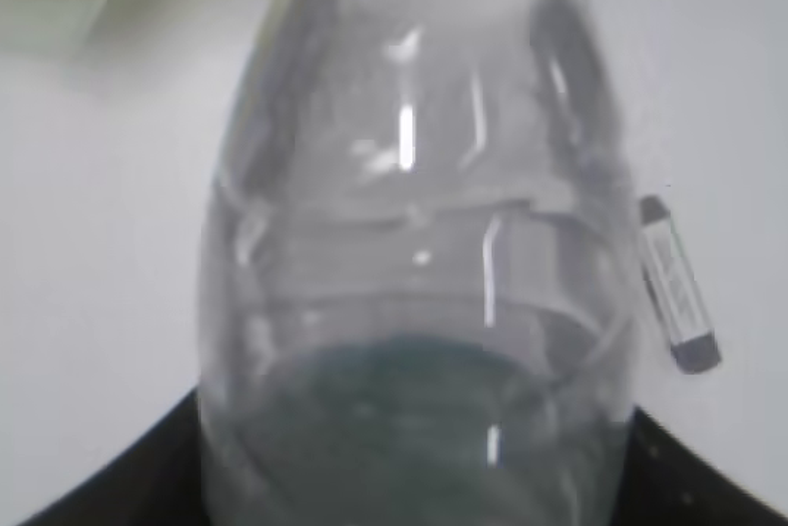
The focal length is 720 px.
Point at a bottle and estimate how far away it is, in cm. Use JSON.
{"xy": [474, 138], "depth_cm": 28.0}
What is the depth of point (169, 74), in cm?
26.8
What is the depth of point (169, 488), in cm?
8.4
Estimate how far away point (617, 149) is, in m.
0.269
